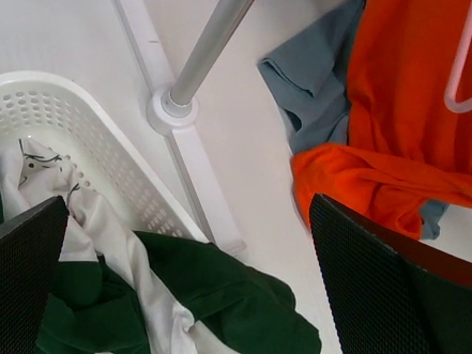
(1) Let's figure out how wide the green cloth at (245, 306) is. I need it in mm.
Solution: About 59 mm.
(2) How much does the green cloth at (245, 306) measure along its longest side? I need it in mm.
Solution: About 165 mm.
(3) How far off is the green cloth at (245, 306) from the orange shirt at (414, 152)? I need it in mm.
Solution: About 303 mm.
